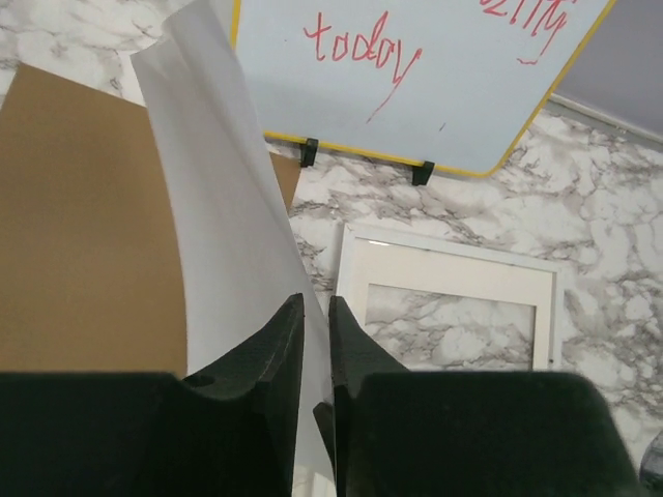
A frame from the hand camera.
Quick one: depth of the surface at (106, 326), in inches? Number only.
16.1
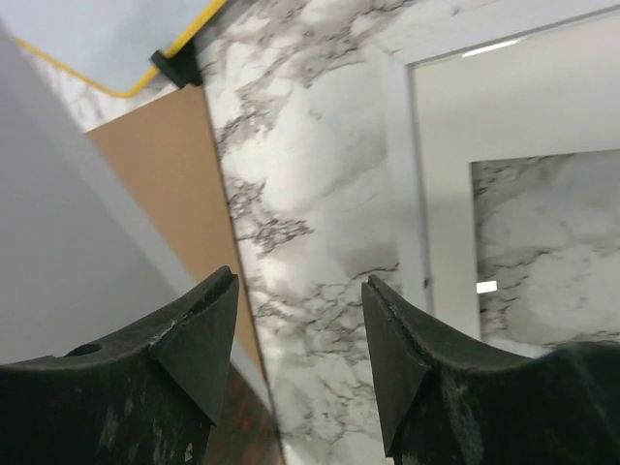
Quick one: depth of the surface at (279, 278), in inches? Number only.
12.7
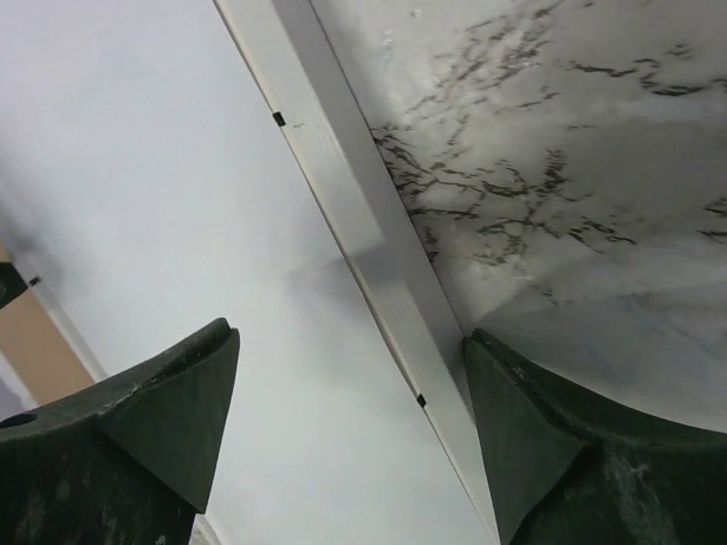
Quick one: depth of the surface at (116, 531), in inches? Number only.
3.1
